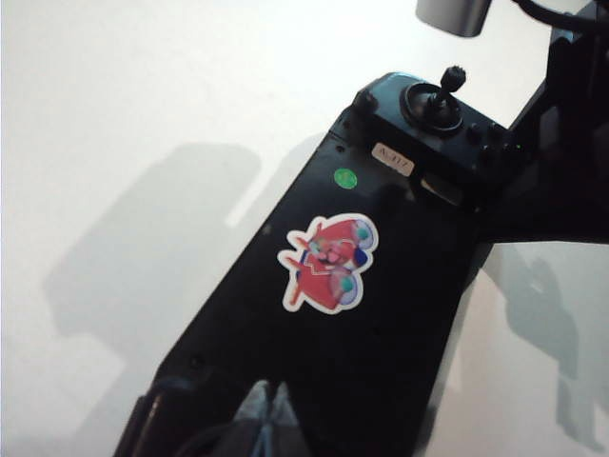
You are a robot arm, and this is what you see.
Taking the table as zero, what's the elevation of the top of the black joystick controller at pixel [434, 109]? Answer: Its top is 60mm up.
